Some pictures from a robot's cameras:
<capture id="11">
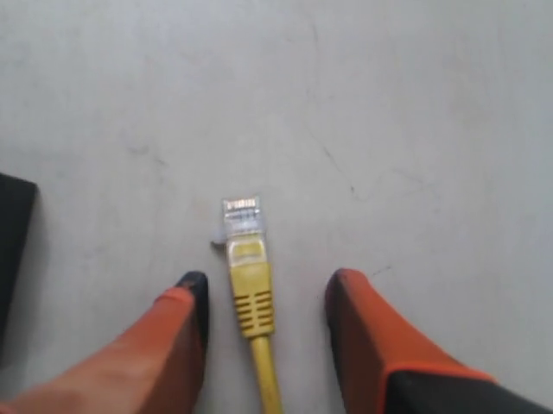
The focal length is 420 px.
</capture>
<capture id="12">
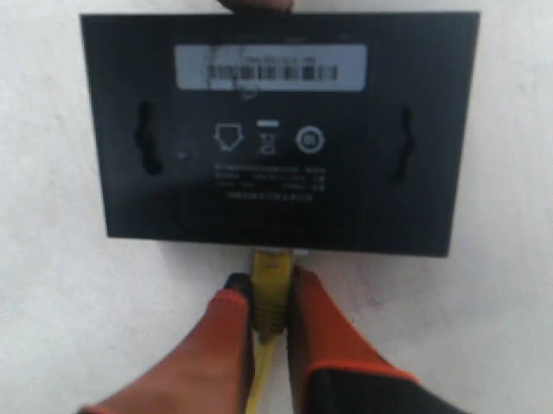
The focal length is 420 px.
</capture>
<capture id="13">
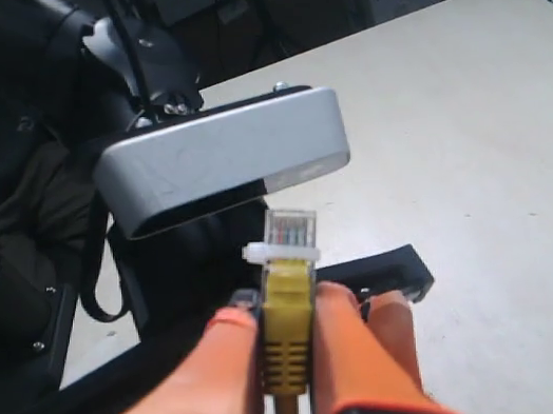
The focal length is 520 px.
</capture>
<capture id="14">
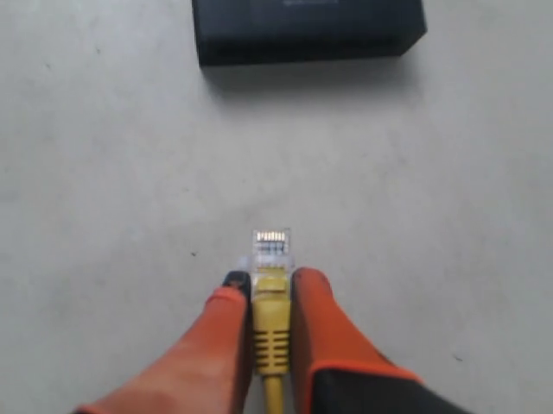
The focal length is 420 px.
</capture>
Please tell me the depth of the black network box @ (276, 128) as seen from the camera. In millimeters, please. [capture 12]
91
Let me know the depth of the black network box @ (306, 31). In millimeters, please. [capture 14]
144
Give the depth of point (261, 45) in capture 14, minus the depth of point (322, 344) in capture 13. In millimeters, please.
49
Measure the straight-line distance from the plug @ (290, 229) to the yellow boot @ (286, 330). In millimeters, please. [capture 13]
22
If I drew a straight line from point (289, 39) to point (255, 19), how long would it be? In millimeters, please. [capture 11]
13
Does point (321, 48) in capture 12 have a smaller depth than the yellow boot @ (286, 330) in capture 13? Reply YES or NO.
YES.
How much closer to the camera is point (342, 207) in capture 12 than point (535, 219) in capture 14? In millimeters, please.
84
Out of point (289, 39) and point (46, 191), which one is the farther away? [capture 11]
point (289, 39)
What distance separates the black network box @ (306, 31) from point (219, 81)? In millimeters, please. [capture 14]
41
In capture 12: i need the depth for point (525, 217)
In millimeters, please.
128
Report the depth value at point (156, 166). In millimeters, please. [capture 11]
130
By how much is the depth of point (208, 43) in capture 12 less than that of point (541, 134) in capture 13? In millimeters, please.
463
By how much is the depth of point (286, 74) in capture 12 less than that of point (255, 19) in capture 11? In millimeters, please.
53
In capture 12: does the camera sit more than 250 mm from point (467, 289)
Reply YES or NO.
NO.
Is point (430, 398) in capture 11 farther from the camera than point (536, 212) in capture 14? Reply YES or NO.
NO.
